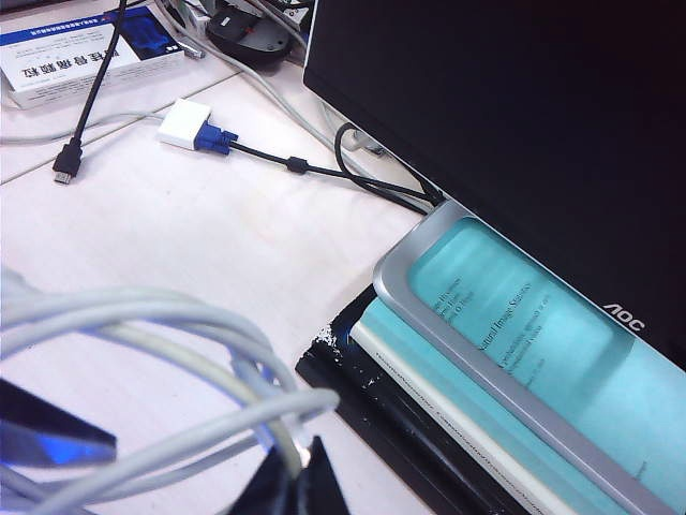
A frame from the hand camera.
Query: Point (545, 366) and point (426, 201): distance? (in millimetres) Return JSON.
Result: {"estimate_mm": 249}
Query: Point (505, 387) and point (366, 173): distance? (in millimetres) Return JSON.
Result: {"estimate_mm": 313}
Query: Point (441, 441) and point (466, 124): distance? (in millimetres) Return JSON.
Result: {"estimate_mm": 234}
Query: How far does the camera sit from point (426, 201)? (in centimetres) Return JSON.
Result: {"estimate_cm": 56.0}
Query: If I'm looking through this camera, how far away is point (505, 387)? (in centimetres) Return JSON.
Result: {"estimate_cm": 34.4}
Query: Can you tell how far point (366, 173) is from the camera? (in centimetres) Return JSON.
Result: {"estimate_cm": 57.5}
